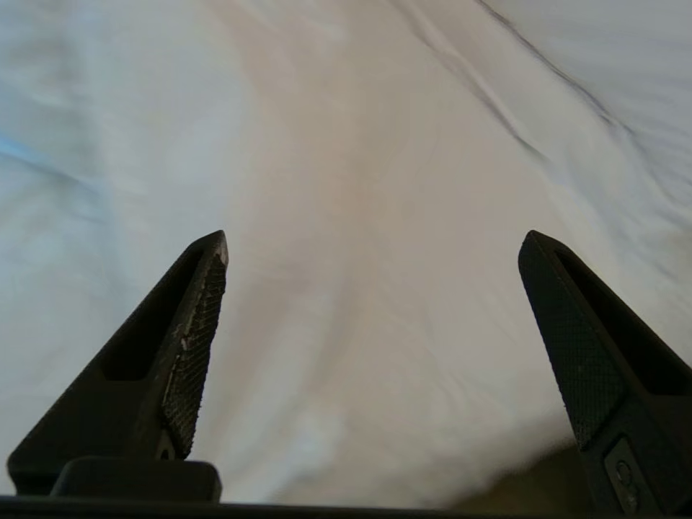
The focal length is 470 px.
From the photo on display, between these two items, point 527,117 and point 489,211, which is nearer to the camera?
point 489,211

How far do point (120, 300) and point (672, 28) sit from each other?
76.8 cm

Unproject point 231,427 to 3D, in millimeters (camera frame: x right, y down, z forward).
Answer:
(-81, 117, 325)

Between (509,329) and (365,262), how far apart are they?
174 millimetres

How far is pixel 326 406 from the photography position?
1.285ft

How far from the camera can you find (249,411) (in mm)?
330

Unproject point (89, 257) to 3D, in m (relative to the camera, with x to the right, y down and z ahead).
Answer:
(-0.234, -0.002, 0.418)

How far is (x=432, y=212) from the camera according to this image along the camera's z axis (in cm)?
59.8

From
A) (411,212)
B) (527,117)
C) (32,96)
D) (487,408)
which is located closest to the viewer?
(32,96)

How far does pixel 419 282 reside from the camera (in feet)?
1.699

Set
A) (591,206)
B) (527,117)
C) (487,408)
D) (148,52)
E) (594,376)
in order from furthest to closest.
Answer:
1. (527,117)
2. (591,206)
3. (487,408)
4. (148,52)
5. (594,376)

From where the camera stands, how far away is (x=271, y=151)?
34.2 centimetres

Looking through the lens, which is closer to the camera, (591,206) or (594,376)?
(594,376)

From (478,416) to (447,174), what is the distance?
33.6cm

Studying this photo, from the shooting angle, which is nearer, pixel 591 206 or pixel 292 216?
pixel 292 216

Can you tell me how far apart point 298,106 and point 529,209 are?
41.1 centimetres

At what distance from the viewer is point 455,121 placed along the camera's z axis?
0.750 meters

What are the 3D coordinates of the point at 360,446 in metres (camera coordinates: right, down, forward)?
(0.012, 0.159, 0.398)

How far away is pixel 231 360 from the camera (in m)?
0.324

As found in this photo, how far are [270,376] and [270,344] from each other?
0.92 inches

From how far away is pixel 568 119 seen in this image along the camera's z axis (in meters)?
0.705

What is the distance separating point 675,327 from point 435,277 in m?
0.353

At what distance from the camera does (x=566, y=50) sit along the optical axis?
75.5cm
